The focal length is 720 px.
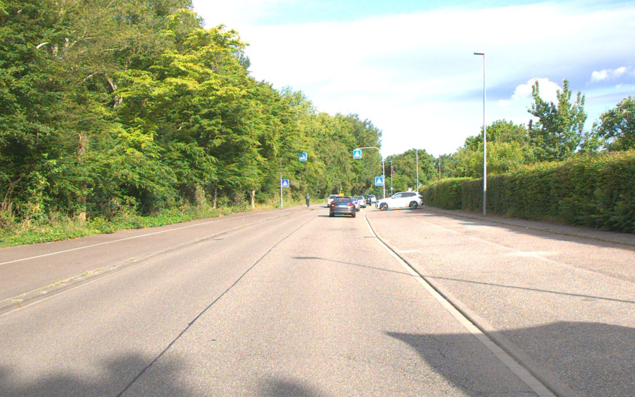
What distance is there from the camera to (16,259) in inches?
724

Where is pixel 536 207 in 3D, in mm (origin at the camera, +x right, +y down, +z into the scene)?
(9456, 396, 30988)

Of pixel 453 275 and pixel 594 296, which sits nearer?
pixel 594 296

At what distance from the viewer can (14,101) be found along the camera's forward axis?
1999 centimetres

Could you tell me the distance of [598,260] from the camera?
14475mm

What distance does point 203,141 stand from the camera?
53687 mm

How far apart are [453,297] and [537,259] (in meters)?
5.33

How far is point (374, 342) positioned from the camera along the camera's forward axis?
25.3 feet

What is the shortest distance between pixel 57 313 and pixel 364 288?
486 cm

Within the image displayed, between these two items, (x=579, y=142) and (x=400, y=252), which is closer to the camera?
(x=400, y=252)

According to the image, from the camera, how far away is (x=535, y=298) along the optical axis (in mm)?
10170

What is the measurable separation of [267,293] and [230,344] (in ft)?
12.8

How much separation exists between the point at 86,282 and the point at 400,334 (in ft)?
27.9

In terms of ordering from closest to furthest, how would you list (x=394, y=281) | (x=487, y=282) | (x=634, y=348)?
(x=634, y=348) < (x=487, y=282) < (x=394, y=281)

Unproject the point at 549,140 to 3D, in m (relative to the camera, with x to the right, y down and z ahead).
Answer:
(12.06, -2.86, 37.28)

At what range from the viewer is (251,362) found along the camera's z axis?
690 cm

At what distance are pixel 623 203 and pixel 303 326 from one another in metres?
14.9

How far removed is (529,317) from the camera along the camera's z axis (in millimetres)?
8890

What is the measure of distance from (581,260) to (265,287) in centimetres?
676

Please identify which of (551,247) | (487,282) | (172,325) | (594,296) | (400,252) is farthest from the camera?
(400,252)

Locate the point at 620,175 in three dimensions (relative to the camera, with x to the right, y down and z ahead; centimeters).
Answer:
(905, -65, 2136)

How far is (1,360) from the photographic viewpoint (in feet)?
24.8

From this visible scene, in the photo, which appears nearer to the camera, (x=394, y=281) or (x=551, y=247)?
(x=394, y=281)
